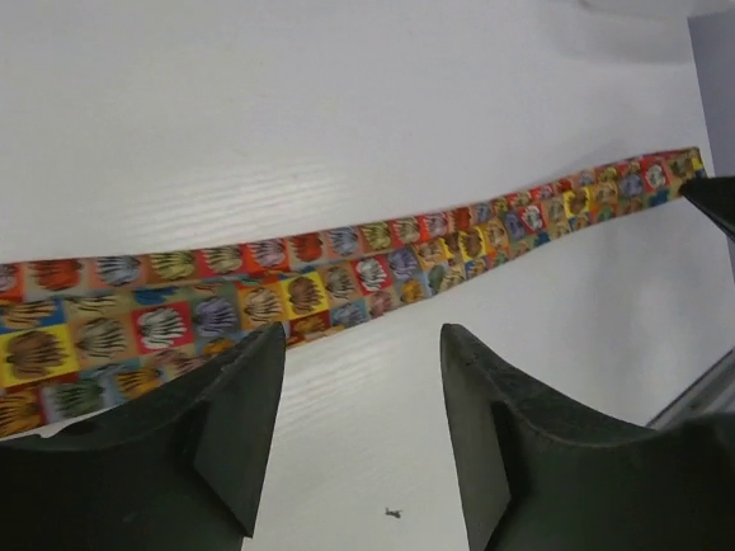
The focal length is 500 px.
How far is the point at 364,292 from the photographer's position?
0.914 feet

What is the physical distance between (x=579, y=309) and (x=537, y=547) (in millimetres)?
369

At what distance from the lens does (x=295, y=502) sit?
254 mm

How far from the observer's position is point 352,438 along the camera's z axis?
275 millimetres

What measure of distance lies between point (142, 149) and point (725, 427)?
23.8 cm

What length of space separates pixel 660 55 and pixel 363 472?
520mm

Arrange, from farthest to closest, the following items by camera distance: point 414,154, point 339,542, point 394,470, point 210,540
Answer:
1. point 414,154
2. point 394,470
3. point 339,542
4. point 210,540

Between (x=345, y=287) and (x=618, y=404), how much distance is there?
0.984 feet

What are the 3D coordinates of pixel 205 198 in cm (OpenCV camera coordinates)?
(-7.7, -3.7, 23.8)

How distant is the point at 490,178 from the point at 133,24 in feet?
0.773

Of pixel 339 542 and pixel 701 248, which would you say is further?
pixel 701 248

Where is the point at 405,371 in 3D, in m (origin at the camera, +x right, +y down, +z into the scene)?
(0.023, 0.058, 0.299)

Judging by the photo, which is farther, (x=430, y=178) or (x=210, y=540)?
(x=430, y=178)

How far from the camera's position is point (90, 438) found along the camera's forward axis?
0.067 metres

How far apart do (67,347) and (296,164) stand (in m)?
0.138

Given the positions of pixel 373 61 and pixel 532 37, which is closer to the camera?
pixel 373 61

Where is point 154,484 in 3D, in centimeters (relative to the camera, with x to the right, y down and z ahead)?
(-2.9, 2.8, 6.7)

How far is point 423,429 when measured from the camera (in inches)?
11.94

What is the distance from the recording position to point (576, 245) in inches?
16.03

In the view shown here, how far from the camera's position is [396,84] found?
309mm

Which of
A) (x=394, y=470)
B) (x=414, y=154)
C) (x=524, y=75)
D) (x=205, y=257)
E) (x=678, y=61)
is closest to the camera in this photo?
(x=205, y=257)

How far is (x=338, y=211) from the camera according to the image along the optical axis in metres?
0.280

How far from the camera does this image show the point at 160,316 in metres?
0.219
